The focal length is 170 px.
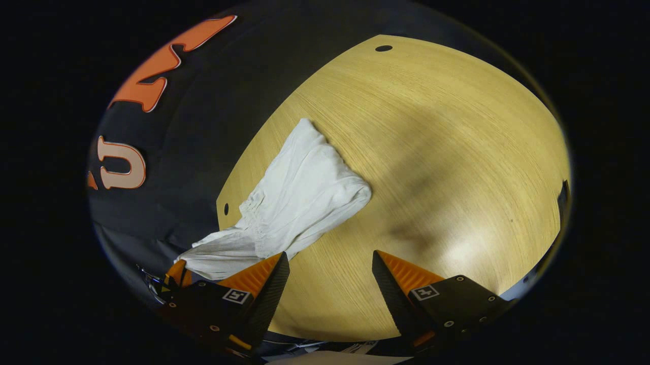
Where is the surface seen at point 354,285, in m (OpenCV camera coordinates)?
(0.047, 0.185, 0.218)

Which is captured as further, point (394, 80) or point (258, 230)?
point (258, 230)

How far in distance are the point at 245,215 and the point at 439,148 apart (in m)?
0.429

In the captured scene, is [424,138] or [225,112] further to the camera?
[225,112]

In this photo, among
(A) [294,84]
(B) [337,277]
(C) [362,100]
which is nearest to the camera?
(B) [337,277]

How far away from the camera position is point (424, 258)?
0.551ft

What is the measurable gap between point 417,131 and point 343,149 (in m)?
0.137

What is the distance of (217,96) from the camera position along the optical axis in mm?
333

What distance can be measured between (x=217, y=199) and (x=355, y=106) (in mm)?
753

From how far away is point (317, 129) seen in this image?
0.343m

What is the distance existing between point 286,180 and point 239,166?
38.1 cm

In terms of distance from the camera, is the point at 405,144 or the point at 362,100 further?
the point at 362,100

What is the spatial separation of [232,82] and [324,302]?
67.5cm

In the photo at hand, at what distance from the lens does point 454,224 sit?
15.5 centimetres

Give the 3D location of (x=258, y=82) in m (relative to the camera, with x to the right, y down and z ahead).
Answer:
(-0.209, -0.366, 0.374)

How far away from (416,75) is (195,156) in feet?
2.295

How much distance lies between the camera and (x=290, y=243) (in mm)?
269

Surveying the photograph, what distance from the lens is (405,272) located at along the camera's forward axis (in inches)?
3.70

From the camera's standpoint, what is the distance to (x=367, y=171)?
25.0 cm

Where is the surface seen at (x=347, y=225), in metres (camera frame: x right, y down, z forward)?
(0.034, 0.071, 0.253)

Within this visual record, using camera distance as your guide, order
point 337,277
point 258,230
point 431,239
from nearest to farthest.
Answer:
point 431,239 < point 337,277 < point 258,230

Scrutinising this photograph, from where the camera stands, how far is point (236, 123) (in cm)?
45.3

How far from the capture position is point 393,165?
0.740 ft
